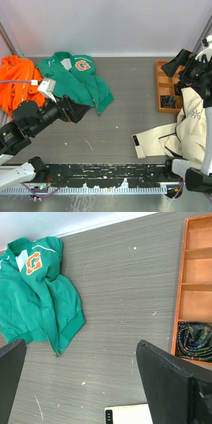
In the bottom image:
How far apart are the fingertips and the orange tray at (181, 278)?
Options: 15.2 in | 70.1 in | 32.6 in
15.2 in
